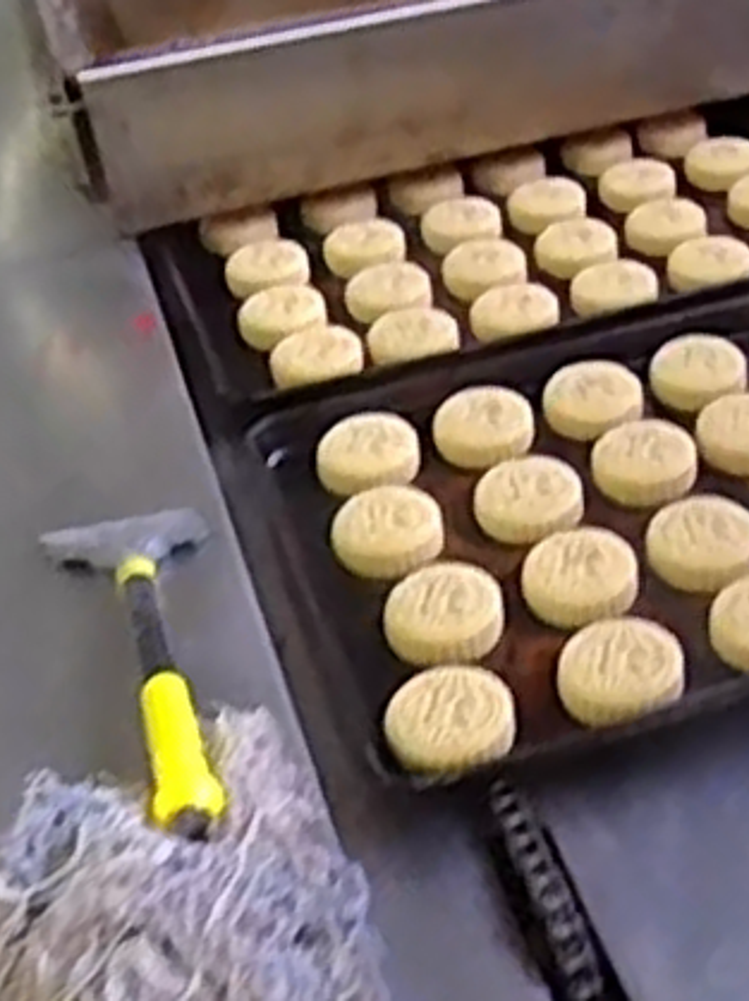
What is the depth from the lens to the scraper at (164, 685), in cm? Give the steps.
Edge pixels: (76, 526), (202, 838)
Real span parallel to the image plane ≈ 19.2 cm
Span in the image = √((202 − 76)² + (838 − 526)²) = 336 px
Focal length ≈ 1420 px
Distance from the camera = focal length × real span ÷ span in the image = 1420 × 19.2 ÷ 336 = 81.1 cm
